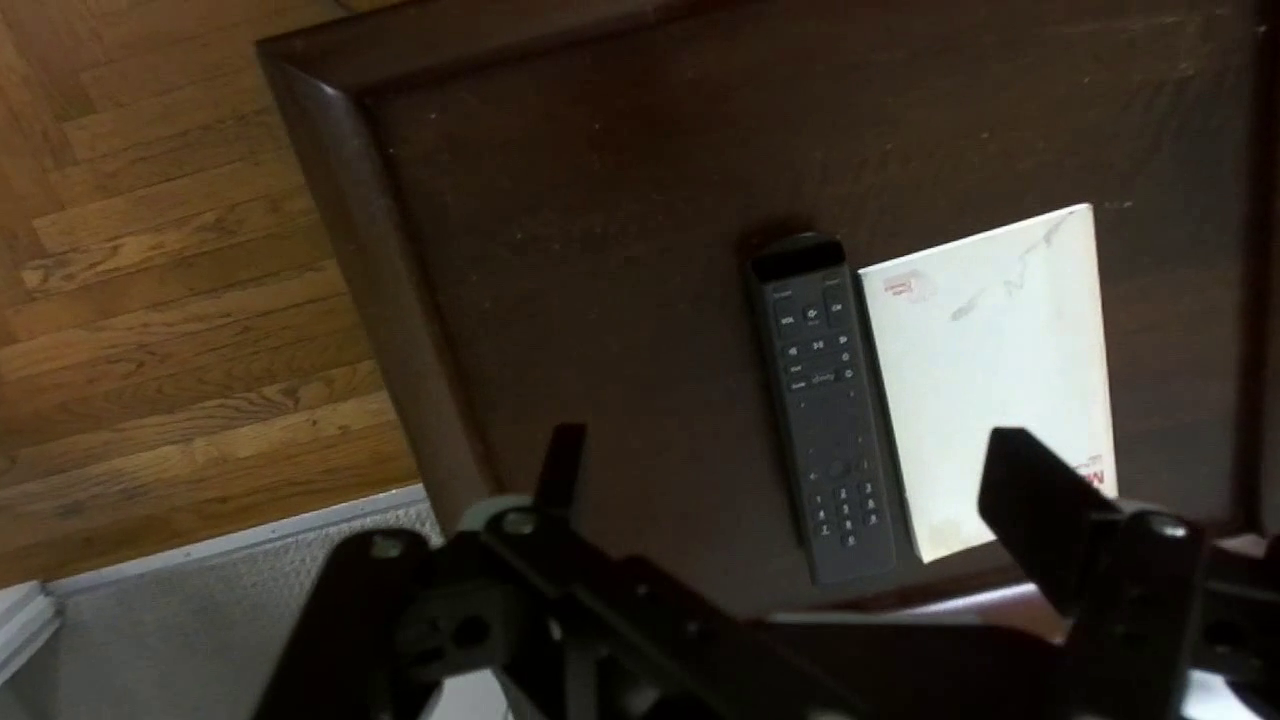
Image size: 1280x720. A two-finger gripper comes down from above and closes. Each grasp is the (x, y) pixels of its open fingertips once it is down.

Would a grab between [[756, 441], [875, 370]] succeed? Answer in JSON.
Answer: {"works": true}

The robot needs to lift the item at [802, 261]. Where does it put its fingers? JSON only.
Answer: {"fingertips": [[756, 418], [876, 390]]}

